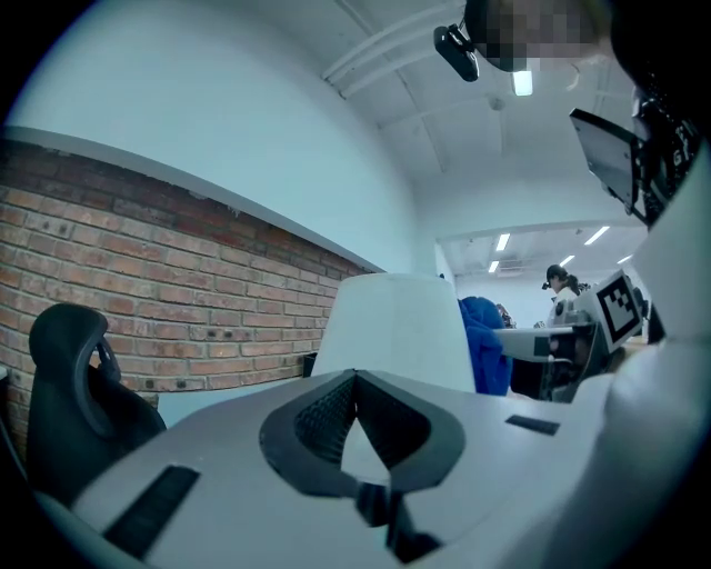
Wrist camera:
- How far does the spot at pixel (397, 415) lie from the point of view of this shot in centimetres?
= 6.8
- The spot at pixel (356, 153) vs the spot at pixel (280, 429): is the first one farther from the camera? (Y/N)
= Y
- Depth ordering question: the spot at pixel (433, 193) in front of the spot at pixel (214, 230) relative to the camera? (Y/N)
= N
- Which object lies further away from the lens, the spot at pixel (393, 199) or the spot at pixel (382, 266)?
= spot at pixel (393, 199)
- Kindly provide the distance between the spot at pixel (280, 429) and the spot at pixel (397, 415). Use centimetres.
= 5.3
- The spot at pixel (393, 199) and the spot at pixel (433, 193): distance in centimetres?
= 107.1
